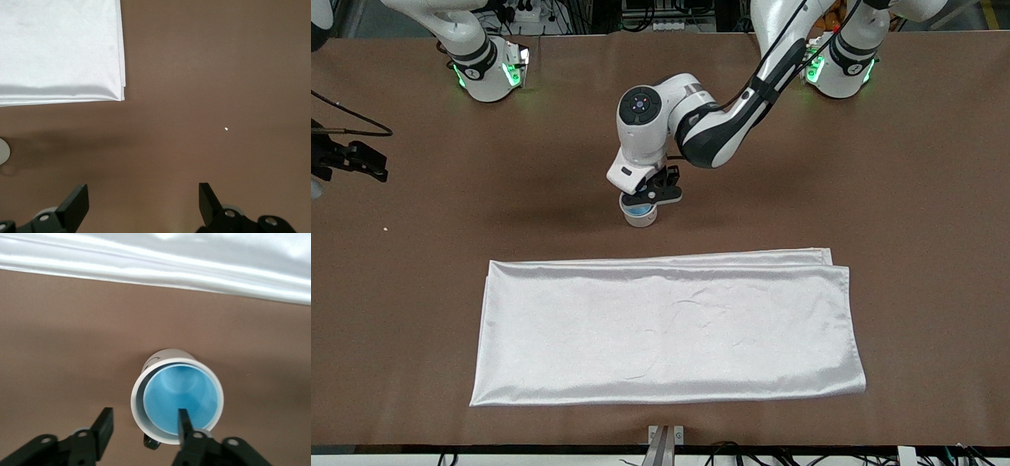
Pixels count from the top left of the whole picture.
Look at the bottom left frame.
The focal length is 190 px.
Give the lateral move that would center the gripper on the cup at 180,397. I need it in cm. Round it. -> 4cm right
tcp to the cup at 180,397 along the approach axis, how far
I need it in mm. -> 85mm
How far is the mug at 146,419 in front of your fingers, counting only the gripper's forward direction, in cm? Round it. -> 3cm
